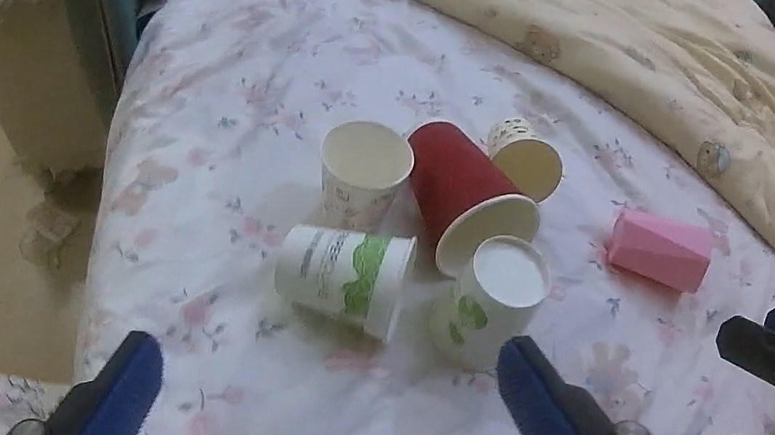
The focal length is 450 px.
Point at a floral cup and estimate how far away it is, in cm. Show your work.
Pixel: (363, 179)
Edge pixels: (321, 173), (409, 180)
Size in the image = √((409 − 321)² + (180 − 173)²) = 88 px
Actual size ≈ 6.3 cm
Distance from the camera = focal length × actual size / size in the image = 450 × 6.3 / 88 = 32.2 cm
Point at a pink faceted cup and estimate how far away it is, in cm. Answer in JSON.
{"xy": [660, 250], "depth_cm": 31.8}
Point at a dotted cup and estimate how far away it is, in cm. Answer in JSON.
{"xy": [526, 160], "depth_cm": 36.7}
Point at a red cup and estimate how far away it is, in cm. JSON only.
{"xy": [461, 193], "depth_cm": 30.9}
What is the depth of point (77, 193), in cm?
97.7
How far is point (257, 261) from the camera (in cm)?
33.5
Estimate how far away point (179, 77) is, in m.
0.468
